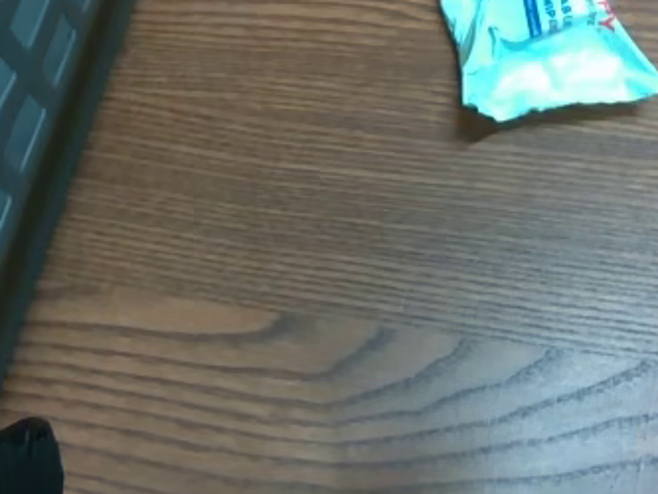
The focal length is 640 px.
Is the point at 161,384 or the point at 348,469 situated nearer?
the point at 348,469

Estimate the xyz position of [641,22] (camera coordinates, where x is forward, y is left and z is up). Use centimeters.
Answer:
(26.8, -13.8, 9.9)

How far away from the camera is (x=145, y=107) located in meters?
0.296

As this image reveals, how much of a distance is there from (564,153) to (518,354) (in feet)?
0.280

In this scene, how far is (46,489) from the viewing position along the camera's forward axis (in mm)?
97

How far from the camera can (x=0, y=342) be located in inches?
9.94

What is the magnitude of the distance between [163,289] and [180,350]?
0.088 ft

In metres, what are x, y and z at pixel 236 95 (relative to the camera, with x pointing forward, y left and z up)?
(0.290, 0.041, 0.068)

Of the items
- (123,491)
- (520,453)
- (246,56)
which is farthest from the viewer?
(246,56)

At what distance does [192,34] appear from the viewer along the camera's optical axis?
30.8 cm

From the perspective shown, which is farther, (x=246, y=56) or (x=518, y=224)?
(x=246, y=56)

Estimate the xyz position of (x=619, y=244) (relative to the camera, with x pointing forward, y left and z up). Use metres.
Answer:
(0.235, -0.111, 0.001)

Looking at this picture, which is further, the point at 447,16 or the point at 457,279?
the point at 447,16

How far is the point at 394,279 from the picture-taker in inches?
9.70

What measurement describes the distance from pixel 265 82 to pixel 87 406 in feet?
0.501

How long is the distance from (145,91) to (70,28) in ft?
0.177

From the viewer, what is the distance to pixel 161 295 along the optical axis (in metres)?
0.261

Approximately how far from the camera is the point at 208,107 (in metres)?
0.291

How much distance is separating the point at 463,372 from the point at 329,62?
0.149 meters

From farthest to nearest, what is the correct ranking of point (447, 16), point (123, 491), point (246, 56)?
point (246, 56) > point (447, 16) > point (123, 491)

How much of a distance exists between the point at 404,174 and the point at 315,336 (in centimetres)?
7.5

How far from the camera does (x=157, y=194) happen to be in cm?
27.9

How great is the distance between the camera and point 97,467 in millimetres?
241
